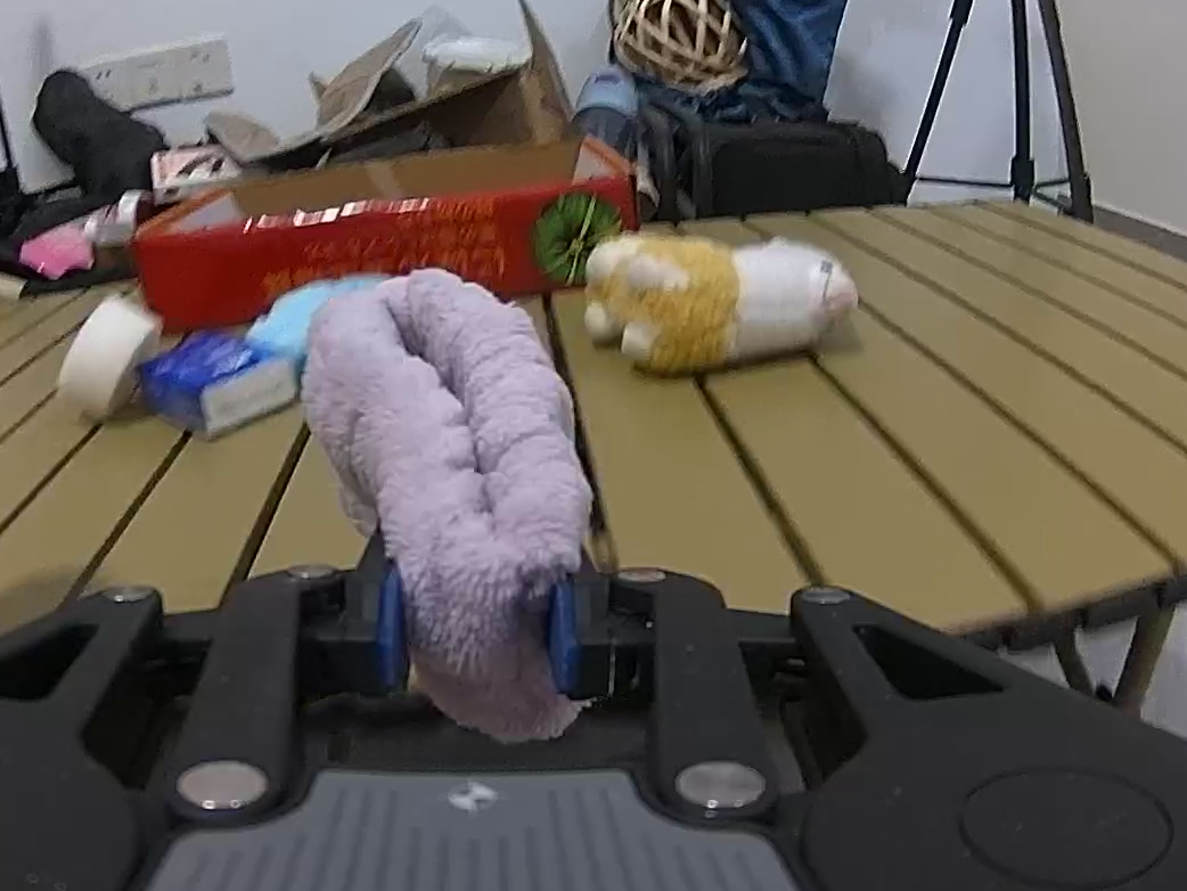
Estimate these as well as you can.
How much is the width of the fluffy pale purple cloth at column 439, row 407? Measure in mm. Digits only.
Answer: 31
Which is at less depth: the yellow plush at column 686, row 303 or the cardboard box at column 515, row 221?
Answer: yellow plush
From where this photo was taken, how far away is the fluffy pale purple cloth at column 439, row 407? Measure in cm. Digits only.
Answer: 13.7
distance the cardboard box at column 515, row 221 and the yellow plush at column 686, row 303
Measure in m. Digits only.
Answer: 0.180
